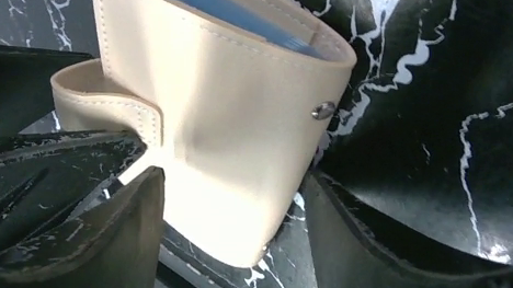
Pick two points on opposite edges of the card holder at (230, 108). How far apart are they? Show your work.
Real span ≈ 8.0 cm
Edge pixels: (99, 37), (309, 162)
Apparent span = √((309 - 99)² + (162 - 37)²) = 244 px
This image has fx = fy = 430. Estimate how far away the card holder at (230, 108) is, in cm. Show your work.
Distance = focal length × real span / apparent span = 430 × 8.0 / 244 = 14.1 cm
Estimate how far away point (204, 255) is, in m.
0.22
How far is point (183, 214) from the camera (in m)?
0.17
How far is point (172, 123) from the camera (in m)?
0.15
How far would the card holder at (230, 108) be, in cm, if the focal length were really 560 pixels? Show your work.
Distance = focal length × real span / apparent span = 560 × 8.0 / 244 = 18.4 cm
